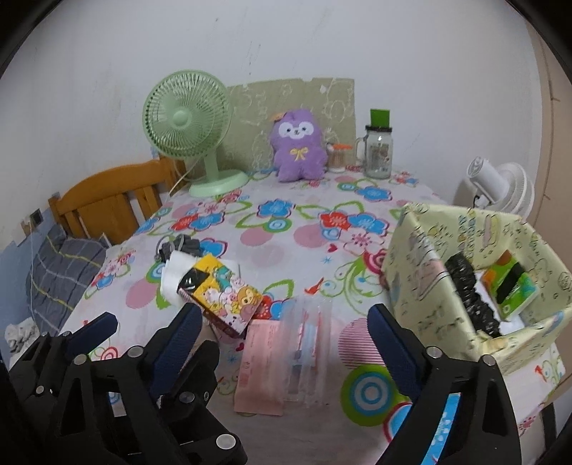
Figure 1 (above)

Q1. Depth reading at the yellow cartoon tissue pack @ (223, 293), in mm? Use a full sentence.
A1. Looking through the camera, the yellow cartoon tissue pack @ (223, 293) is about 199mm away.

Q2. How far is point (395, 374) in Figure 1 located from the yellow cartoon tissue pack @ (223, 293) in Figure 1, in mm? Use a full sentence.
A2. The direct distance between point (395, 374) in Figure 1 and the yellow cartoon tissue pack @ (223, 293) in Figure 1 works out to 163mm.

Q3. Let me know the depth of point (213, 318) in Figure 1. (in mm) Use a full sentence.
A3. The distance from the camera to point (213, 318) in Figure 1 is 187mm.

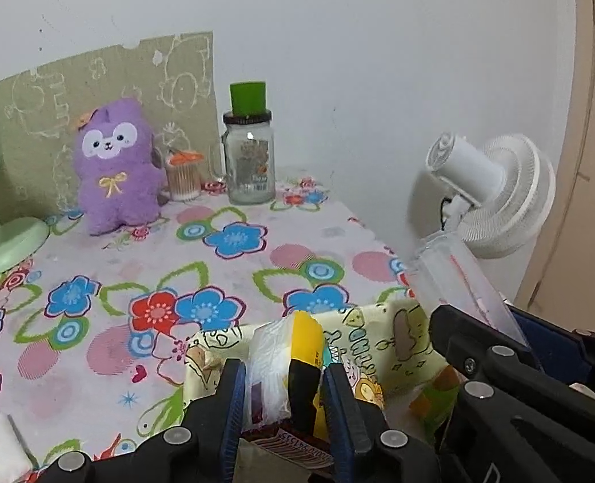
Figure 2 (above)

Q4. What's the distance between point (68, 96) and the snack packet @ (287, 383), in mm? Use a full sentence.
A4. Taking depth into account, point (68, 96) and the snack packet @ (287, 383) are 620mm apart.

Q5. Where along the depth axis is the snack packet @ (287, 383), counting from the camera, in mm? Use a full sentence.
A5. Looking through the camera, the snack packet @ (287, 383) is about 100mm away.

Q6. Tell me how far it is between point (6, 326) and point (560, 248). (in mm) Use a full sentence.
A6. A straight line from point (6, 326) to point (560, 248) would be 1401mm long.

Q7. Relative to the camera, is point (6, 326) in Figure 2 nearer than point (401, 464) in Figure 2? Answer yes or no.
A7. no

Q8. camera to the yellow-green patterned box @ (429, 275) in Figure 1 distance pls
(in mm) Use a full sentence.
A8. The image puts the yellow-green patterned box @ (429, 275) in Figure 1 at a depth of 122mm.

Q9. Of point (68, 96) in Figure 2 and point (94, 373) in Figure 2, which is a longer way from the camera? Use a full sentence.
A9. In terms of distance to the camera, between point (68, 96) in Figure 2 and point (94, 373) in Figure 2 the larger belongs to point (68, 96) in Figure 2.

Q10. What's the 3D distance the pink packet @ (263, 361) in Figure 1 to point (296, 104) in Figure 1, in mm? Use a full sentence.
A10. As the crow flies, the pink packet @ (263, 361) in Figure 1 to point (296, 104) in Figure 1 is 640mm.

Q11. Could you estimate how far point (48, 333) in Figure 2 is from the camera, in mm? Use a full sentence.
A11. Measured from the camera, point (48, 333) in Figure 2 is 293mm away.

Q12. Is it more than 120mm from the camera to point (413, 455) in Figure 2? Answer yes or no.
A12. no

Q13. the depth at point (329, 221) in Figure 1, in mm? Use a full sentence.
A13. The z-distance from the camera to point (329, 221) in Figure 1 is 365mm.

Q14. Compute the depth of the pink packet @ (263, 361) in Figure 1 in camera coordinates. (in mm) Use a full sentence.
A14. The camera is separated from the pink packet @ (263, 361) in Figure 1 by 168mm.

